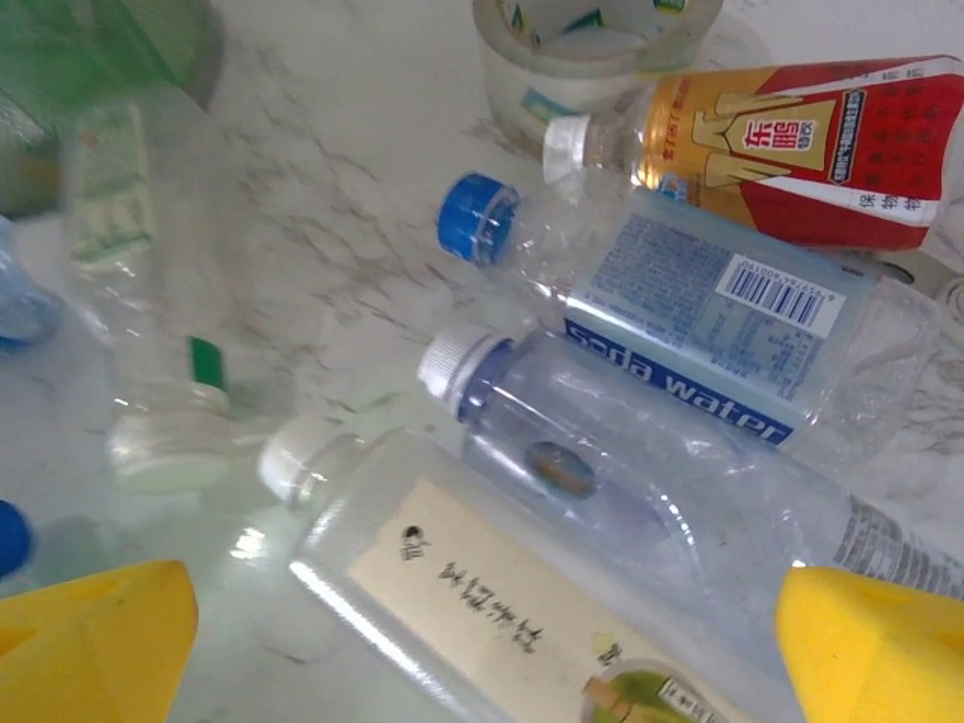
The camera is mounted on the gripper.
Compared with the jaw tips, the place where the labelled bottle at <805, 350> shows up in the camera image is higher.
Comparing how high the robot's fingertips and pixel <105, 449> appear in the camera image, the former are lower.
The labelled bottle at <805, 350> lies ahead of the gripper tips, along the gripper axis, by 8 cm.
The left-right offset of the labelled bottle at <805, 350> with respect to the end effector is 9 cm to the right.
